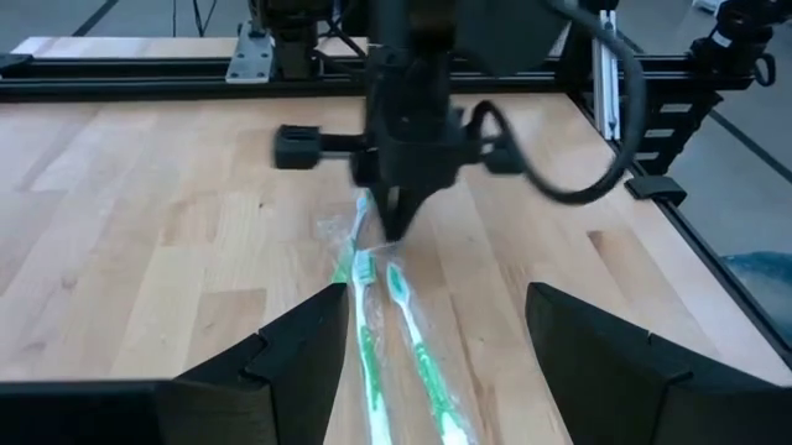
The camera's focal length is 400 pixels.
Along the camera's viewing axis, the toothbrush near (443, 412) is 252 mm out.
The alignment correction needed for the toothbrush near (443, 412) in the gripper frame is 17 mm to the right and 141 mm down.
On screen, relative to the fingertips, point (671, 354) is lower.
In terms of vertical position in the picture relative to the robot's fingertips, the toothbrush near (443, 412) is further down.
